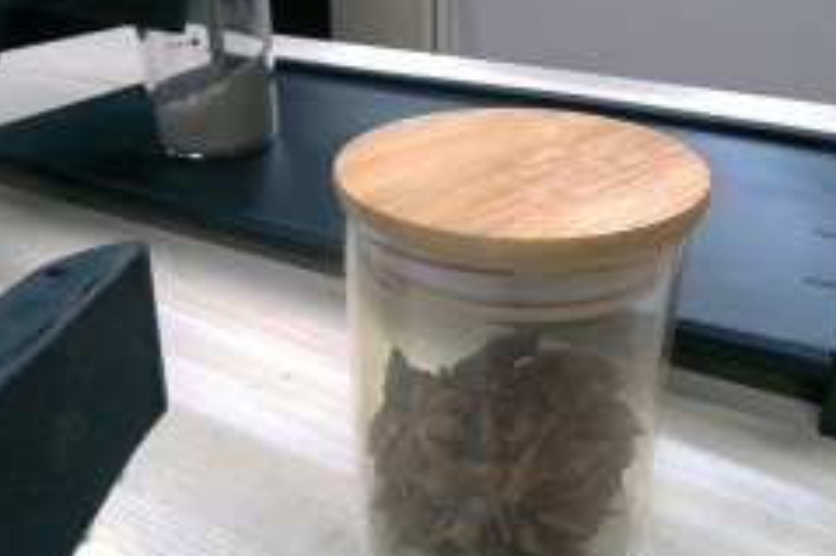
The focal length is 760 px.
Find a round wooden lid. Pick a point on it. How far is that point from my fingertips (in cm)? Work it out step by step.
Where the fingertips would meet: at (503, 261), depth ≈ 11.2 cm
Round wooden lid: at (491, 190), depth ≈ 12.5 cm
Forward = object depth - fingertip depth = 12.5 - 11.2 = 1.3 cm
Right of the fingertips ≈ -0.1 cm
Down from the fingertips ≈ -1.1 cm
Total distance = √(forward² + right² + down²) = √(1.3² + (-0.1)² + (-1.1)²) = 1.7 cm
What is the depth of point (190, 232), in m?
0.304
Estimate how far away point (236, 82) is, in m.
0.337
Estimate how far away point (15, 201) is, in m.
0.329
